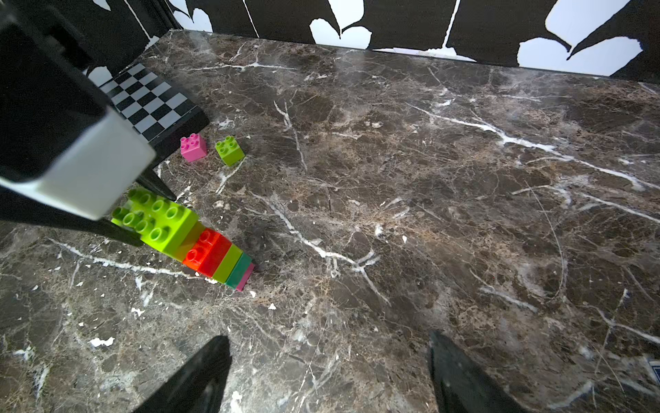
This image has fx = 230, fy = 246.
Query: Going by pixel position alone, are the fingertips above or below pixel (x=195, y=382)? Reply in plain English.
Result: In the image, the fingertips are above pixel (x=195, y=382).
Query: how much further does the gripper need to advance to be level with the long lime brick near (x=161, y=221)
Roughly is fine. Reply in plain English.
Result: Around 3 in forward.
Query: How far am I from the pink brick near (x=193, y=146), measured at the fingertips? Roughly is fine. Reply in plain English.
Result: Looks like 15 in.
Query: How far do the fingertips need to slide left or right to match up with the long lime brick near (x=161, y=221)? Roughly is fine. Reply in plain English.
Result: Close to 5 in to the left.
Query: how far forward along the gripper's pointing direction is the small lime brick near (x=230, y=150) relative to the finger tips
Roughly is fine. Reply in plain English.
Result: About 11 in along the axis.
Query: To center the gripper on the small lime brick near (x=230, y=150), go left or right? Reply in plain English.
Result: Looks like left.
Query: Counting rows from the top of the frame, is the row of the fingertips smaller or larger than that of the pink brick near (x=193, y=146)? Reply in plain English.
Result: The row number is larger for the fingertips.
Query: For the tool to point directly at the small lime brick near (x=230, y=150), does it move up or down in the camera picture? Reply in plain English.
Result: Up, in the camera frame.
